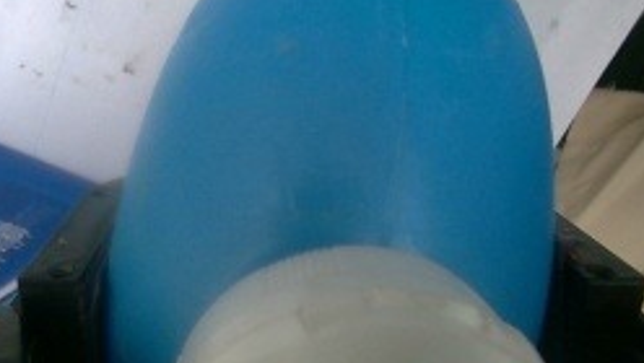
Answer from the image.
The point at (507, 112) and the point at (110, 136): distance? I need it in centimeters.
31.3 centimeters.

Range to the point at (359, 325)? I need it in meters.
0.056 meters.

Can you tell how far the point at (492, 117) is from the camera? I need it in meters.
0.078 meters.

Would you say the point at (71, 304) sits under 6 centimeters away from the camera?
No.

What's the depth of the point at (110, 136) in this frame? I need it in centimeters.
34.8 centimeters.

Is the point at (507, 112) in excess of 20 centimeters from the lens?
No.

